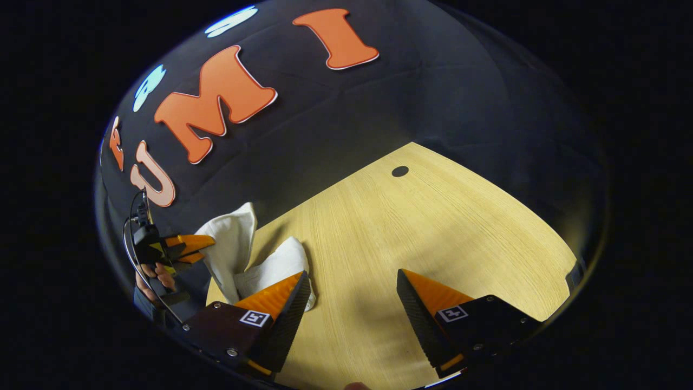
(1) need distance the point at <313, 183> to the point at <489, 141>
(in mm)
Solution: Roughly 674 mm.
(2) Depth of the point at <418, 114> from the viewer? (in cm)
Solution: Roughly 50.6 cm.
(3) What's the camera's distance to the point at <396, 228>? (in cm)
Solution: Roughly 36.9 cm.
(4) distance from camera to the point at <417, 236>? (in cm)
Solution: Approximately 32.6 cm.
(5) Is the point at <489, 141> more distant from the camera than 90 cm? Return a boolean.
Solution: false
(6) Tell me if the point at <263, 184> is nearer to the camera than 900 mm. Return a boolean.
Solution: true
